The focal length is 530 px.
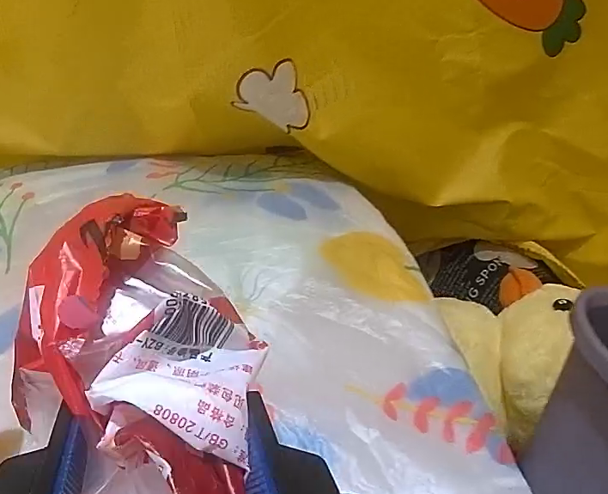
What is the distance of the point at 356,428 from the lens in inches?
9.66

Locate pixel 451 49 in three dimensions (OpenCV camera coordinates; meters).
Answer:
(0.140, -0.174, 0.443)

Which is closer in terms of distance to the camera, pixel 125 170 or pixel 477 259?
pixel 125 170

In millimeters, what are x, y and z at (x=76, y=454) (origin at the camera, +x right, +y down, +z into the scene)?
(-42, 40, 89)

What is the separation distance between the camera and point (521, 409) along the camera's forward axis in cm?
35.3

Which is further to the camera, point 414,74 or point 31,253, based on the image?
point 414,74

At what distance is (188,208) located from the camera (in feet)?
1.230

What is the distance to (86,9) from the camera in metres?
0.330

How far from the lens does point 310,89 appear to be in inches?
15.44

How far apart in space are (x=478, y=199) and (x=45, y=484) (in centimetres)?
48.1

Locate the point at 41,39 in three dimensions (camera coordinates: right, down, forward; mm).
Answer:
(-193, -167, 353)

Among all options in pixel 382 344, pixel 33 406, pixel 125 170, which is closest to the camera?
pixel 33 406

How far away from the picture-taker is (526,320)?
0.386 metres

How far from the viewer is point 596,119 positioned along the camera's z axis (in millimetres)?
475

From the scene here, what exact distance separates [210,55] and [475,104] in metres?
0.257

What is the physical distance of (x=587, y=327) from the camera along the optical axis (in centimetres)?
19.6

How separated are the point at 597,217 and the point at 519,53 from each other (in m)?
0.195

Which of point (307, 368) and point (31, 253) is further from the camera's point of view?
point (31, 253)

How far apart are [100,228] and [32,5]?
12.74 inches

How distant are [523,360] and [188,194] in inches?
11.03

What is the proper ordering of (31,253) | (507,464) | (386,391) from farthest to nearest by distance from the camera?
(31,253), (386,391), (507,464)

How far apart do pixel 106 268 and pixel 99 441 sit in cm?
3.7

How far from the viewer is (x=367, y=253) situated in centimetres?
35.8
